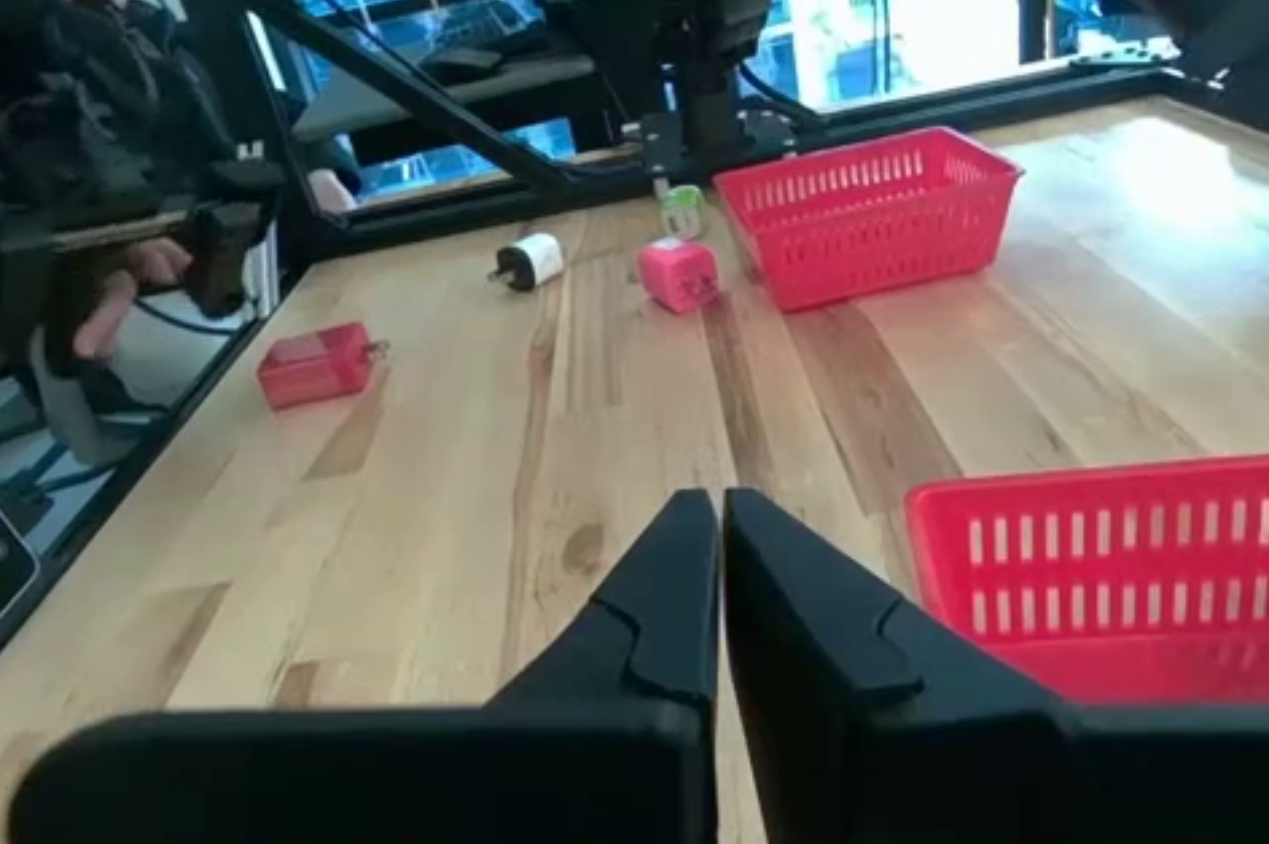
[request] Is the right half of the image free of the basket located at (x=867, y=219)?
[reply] No
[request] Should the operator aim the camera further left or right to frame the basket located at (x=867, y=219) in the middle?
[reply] Right
